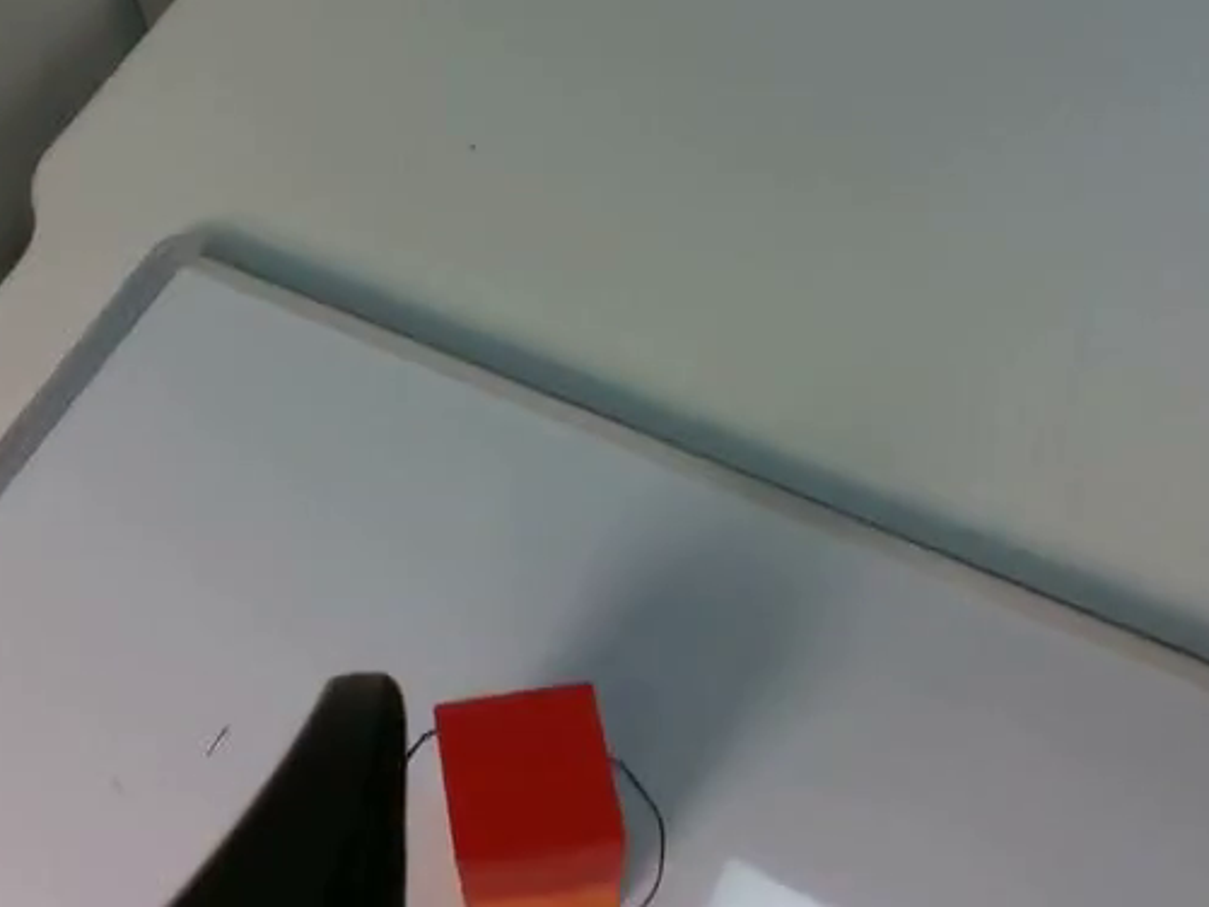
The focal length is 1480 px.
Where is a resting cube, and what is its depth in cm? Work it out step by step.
Location: (539, 833)
Edge pixels: (451, 816), (615, 792)
Apparent size = √((615 − 451)² + (816 − 792)²) = 166 px
Actual size ≈ 4.9 cm
Distance = focal length × actual size ÷ apparent size = 1480 × 4.9 ÷ 166 = 43.7 cm
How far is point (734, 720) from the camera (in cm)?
54.7
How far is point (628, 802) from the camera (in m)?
0.532
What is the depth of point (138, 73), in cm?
75.2
